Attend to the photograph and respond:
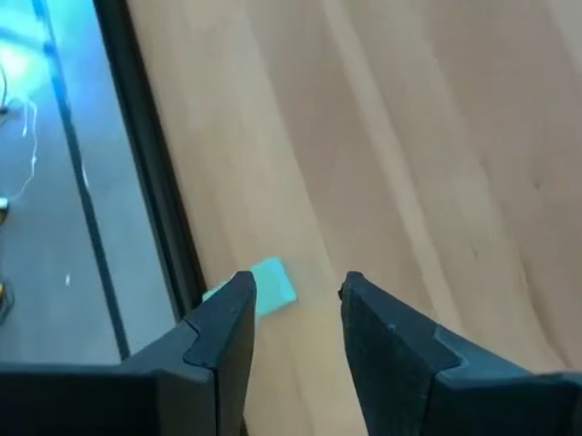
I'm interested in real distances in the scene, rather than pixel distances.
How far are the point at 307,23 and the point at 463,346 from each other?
0.23m

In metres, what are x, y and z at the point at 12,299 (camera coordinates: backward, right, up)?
(-1.925, -1.450, -0.426)

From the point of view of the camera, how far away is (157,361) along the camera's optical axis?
0.06m

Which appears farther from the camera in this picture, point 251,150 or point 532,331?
point 251,150

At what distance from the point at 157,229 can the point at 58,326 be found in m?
1.78

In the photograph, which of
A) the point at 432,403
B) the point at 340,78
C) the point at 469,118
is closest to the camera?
the point at 432,403

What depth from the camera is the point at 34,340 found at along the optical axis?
180.7 cm

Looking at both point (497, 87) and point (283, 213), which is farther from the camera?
point (283, 213)

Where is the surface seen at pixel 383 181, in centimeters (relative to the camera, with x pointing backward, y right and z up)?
(-22.2, 5.1, 2.0)

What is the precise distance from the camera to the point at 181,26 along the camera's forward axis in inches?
11.73

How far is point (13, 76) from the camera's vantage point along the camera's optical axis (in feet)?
6.51

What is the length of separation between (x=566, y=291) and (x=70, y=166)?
1.88 meters

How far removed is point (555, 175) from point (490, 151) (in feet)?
0.09

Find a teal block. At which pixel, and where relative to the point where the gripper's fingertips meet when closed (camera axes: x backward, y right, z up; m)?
(266, 288), offset (-0.136, -0.018, -0.024)

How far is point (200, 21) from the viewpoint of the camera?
28.8cm

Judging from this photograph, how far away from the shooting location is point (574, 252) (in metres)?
0.18

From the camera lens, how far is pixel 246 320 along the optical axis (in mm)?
81

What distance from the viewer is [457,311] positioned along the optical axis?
0.20 m
